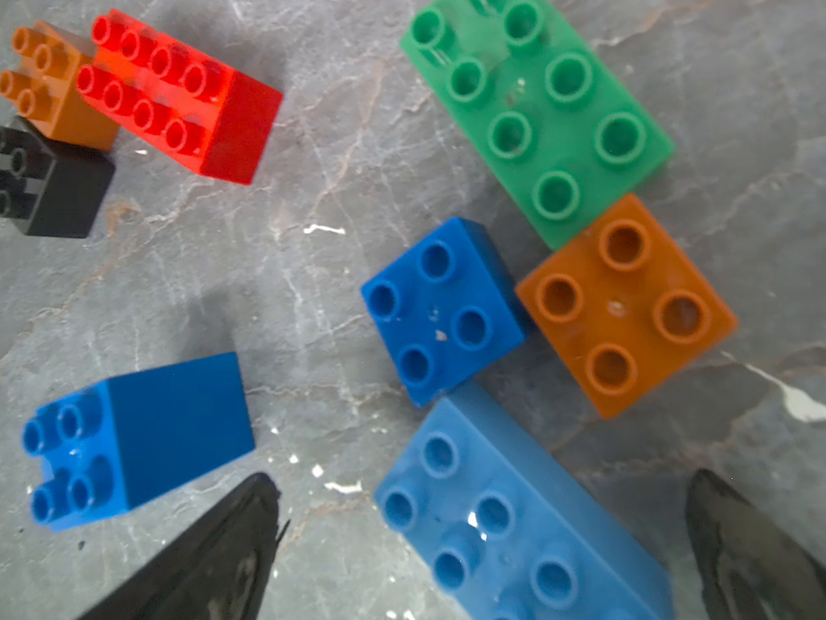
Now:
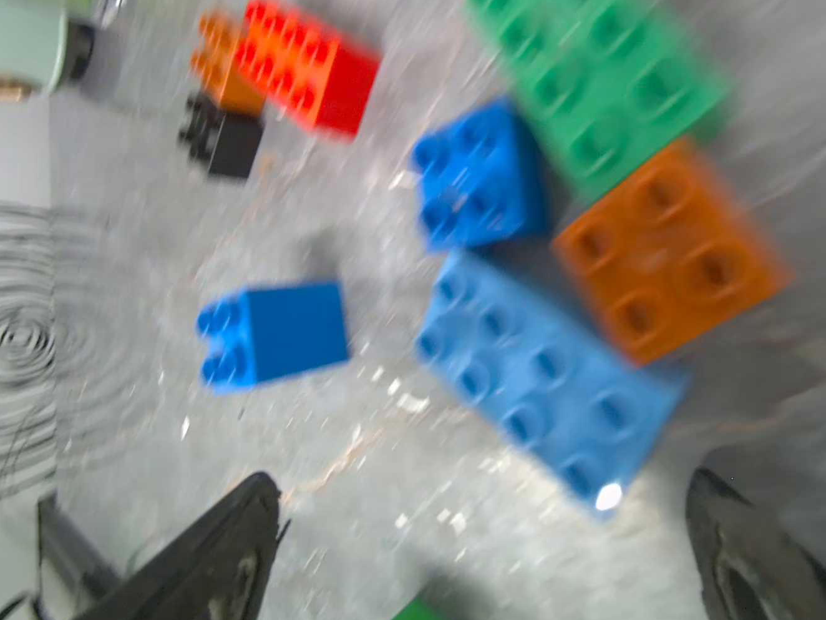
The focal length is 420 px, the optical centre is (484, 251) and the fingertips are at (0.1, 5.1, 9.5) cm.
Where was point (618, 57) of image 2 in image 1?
[574, 110]
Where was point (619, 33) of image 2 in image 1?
[577, 87]
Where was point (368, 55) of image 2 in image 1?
[267, 90]
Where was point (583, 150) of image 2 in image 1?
[543, 199]
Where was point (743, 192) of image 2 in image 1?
[678, 235]
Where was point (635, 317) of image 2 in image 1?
[610, 366]
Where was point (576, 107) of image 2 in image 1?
[534, 156]
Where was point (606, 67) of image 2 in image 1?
[561, 118]
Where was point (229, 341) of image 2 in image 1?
[83, 457]
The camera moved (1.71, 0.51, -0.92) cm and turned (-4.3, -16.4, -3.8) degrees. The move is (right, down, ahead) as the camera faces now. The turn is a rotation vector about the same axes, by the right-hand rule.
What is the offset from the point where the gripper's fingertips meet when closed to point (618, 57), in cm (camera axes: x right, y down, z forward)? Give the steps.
In image 1: (574, 110)
Lens distortion: small
Corrected for the turn = (574, 110) rotated by (4.3, 16.4, 3.8) degrees = (730, 66)
Parallax in x = 730 - 618 = 112 px
Pixels from centre = 730 - 484 = 246 px
Depth = (focal length * move right - pixels from centre * move ahead) / parallax = (420 * 1.71 - 246 * (-0.92)) / 112 = (718.2 - (-226.32)) / 112 = 944.52 / 112 = 8.4 cm
Right of the camera ≈ 2.7 cm
Down from the camera ≈ -3.6 cm
Offset = (right, down, depth) - fingertips = (2.7, -3.6, 8.4) - (0.1, 5.1, 9.5) = (2.6, -8.7, -1.1) cm
If I closed now, would that point be between the fingertips? no
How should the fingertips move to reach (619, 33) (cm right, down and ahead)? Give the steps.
In image 1: (577, 87)
Lens distortion: small
Corrected for the turn = (577, 87) rotated by (4.3, 16.4, 3.8) degrees = (736, 39)
Parallax in x = 736 - 619 = 117 px
Pixels from centre = 736 - 484 = 252 px
Depth = (focal length * move right - pixels from centre * move ahead) / parallax = (420 * 1.71 - 252 * (-0.92)) / 117 = (718.2 - (-231.84)) / 117 = 950.04 / 117 = 8.1 cm
Right of the camera ≈ 2.6 cm
Down from the camera ≈ -3.9 cm
Offset = (right, down, depth) - fingertips = (2.6, -3.9, 8.1) - (0.1, 5.1, 9.5) = (2.5, -9.0, -1.4) cm
If I closed now, would that point be between the fingertips? no
